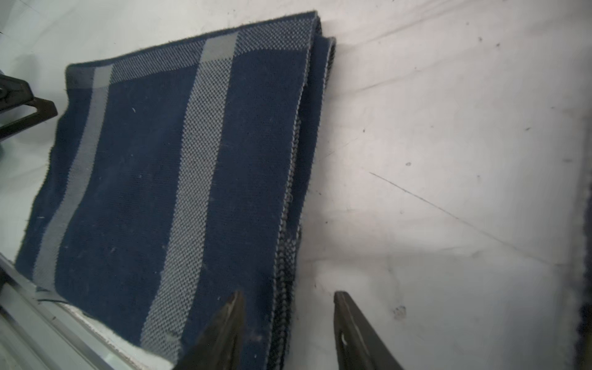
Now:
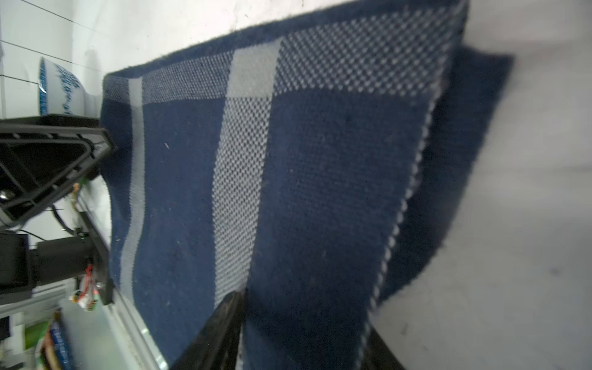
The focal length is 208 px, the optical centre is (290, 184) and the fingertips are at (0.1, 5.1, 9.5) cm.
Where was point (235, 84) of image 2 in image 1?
[207, 54]
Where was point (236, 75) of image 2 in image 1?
[208, 50]
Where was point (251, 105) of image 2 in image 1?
[219, 63]
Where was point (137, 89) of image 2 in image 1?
[105, 73]
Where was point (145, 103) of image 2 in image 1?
[114, 82]
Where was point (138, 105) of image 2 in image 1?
[104, 85]
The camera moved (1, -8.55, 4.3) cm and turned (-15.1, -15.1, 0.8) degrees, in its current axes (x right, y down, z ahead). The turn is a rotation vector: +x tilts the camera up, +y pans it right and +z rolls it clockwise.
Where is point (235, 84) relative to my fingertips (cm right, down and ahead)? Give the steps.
Same point in image 1: (207, 54)
Lens distortion: small, but non-square pixels can throw off triangulation
Estimated depth ≈ 9.4 cm
Right of the camera ≈ -2.5 cm
Down from the camera ≈ -4.2 cm
Offset = (right, down, depth) − fingertips = (-2.5, -4.2, 9.4) − (0.1, 5.1, 9.5) = (-2.6, -9.3, -0.1) cm
Would the fingertips close on that exact spot? no
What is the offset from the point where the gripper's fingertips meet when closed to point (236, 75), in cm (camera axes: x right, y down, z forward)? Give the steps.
Same point in image 1: (208, 50)
Lens distortion: small, but non-square pixels can throw off triangulation
Estimated depth ≈ 9.3 cm
Right of the camera ≈ -2.4 cm
Down from the camera ≈ -4.6 cm
Offset = (right, down, depth) − fingertips = (-2.4, -4.6, 9.3) − (0.1, 5.1, 9.5) = (-2.5, -9.7, -0.2) cm
Would the fingertips close on that exact spot? no
